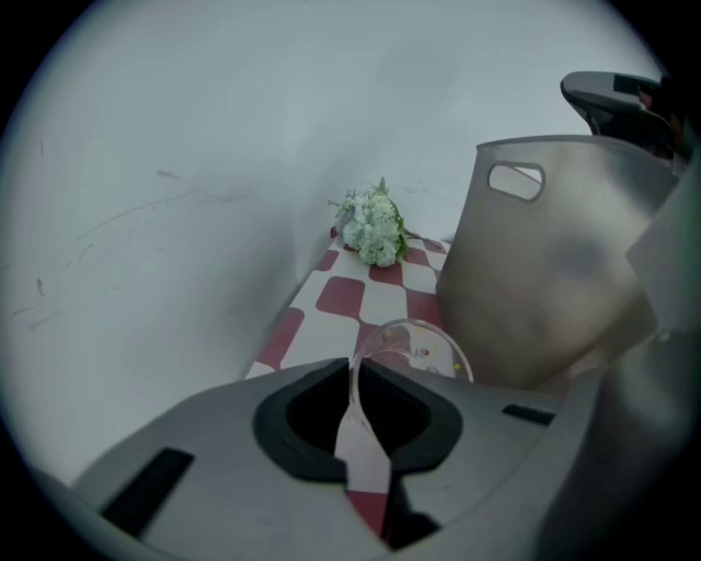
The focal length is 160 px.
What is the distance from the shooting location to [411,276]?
1.030 feet

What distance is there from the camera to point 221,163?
0.798 ft

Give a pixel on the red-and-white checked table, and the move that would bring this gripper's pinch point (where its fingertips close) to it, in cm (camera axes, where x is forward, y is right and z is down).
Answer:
(348, 295), offset (14.7, -1.3, -2.8)

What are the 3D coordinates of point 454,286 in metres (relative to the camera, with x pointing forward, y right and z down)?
(0.210, 0.143, 0.010)

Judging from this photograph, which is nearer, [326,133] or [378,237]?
[378,237]

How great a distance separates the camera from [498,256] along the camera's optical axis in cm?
12.5

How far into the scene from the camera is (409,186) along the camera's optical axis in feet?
1.428

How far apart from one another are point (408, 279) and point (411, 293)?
38 mm

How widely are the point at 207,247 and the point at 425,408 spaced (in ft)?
1.324

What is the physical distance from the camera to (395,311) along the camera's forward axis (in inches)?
9.40

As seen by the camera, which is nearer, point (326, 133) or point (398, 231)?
point (398, 231)

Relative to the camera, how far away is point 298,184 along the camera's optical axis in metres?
0.490

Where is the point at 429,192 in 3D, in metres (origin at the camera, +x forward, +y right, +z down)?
(0.429, 0.231, -0.258)

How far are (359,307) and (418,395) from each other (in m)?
0.179

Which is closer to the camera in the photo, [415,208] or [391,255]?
[391,255]

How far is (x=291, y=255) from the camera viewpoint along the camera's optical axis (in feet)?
1.981

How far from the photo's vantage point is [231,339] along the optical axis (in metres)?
0.358

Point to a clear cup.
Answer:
[414,348]

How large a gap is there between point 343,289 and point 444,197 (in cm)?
42.2
